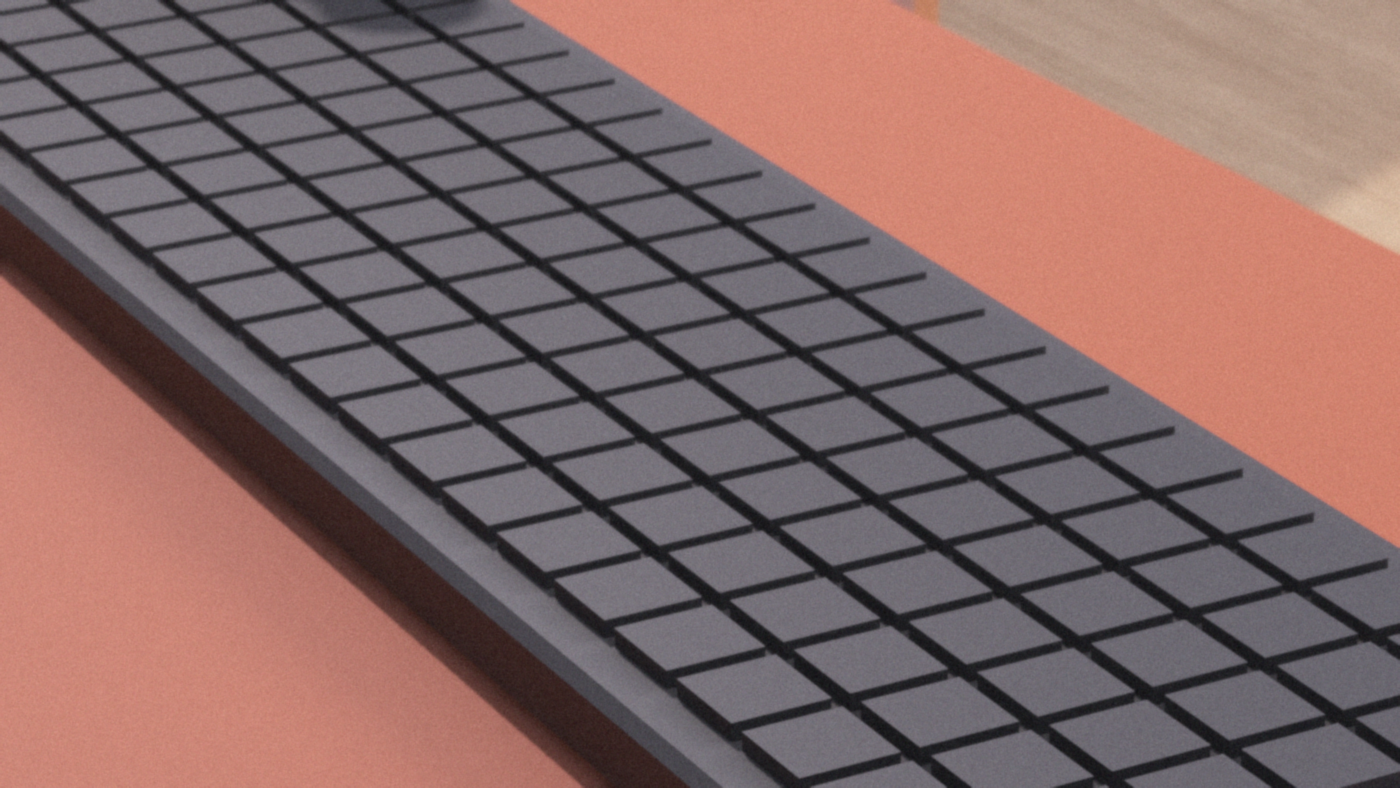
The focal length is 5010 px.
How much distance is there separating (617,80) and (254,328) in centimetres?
14.3

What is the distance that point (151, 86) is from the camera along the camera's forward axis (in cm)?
93.9

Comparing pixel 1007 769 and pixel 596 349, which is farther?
pixel 596 349

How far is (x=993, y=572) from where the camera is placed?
738 mm

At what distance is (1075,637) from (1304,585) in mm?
39

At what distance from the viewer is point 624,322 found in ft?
2.73

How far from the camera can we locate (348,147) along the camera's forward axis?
908mm

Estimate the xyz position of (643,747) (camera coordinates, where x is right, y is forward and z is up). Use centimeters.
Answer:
(-0.8, 69.7, -4.9)

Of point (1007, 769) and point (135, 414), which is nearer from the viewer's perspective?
point (1007, 769)

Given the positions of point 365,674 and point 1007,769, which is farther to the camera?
point 365,674

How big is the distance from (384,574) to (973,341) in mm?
112

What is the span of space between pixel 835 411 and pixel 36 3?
257 mm

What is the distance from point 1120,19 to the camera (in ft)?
12.03

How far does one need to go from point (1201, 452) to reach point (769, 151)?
0.641ft

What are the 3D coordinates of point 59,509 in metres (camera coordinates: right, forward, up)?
(-0.103, 0.803, -0.019)

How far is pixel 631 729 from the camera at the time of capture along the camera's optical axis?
2.300 feet

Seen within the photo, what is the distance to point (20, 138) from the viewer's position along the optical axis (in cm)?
91.3

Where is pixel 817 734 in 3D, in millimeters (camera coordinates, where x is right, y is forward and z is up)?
(16, 689, -47)

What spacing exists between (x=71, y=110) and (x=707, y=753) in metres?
0.28

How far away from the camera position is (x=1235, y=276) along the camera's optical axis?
0.89m

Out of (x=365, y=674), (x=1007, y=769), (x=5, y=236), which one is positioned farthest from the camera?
(x=5, y=236)

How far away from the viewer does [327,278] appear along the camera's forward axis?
2.783 ft

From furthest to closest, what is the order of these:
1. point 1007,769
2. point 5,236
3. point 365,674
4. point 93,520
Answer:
point 5,236 > point 93,520 > point 365,674 > point 1007,769
